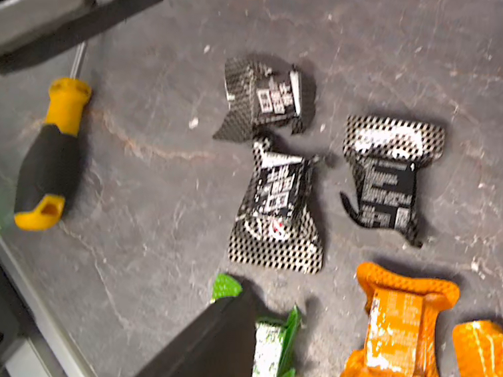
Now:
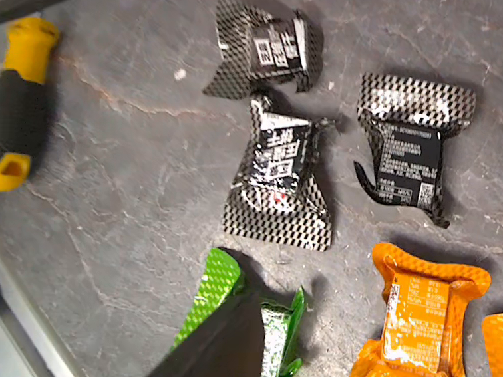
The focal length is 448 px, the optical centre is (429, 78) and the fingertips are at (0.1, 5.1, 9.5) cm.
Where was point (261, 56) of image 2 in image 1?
[262, 104]
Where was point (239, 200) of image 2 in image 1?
[243, 230]
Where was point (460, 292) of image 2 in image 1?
[432, 304]
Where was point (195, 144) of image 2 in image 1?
[206, 183]
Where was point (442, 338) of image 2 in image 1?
[417, 346]
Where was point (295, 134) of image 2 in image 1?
[290, 170]
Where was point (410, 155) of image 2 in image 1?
[387, 185]
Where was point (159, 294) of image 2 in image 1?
[172, 317]
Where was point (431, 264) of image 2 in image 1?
[407, 279]
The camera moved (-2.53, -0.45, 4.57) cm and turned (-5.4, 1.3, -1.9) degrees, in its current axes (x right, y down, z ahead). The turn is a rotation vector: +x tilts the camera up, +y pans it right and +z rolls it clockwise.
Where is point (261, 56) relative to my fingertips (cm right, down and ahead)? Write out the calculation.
In image 1: (262, 104)
Lens distortion: small
With the camera's turn undone = (262, 104) rotated by (5.4, -1.3, 1.9) degrees = (250, 56)
Disparity in x = 250 − 261 = -11 px
Pixels from centre = 250 − 429 = -179 px
Depth = (focal length × move right − pixels from centre × move ahead) ÷ disparity = (448 × (-2.53) − (-179) × 4.57) ÷ (-11) = (-1133.44 − (-818.03)) ÷ (-11) = -315.41 ÷ (-11) = 28.7 cm
Right of the camera = (x − centre x) × depth ÷ focal length = (261 − 429) × 28.7 ÷ 448 = -10.8 cm
Down from the camera = (y − centre y) × depth ÷ focal length = (56 − 78) × 28.7 ÷ 448 = -1.4 cm
Offset = (right, down, depth) − fingertips = (-10.8, -1.4, 28.7) − (0.1, 5.1, 9.5) = (-10.9, -6.5, 19.2) cm
Between the fingers? no
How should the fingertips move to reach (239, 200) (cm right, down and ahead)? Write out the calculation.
In image 1: (243, 230)
Lens distortion: small, but non-square pixels can throw off triangulation
Estimated depth ≈ 27.4 cm
Right of the camera ≈ -11.6 cm
Down from the camera ≈ 6.9 cm
Offset = (right, down, depth) − fingertips = (-11.6, 6.9, 27.4) − (0.1, 5.1, 9.5) = (-11.7, 1.8, 17.9) cm
Between the fingers? no
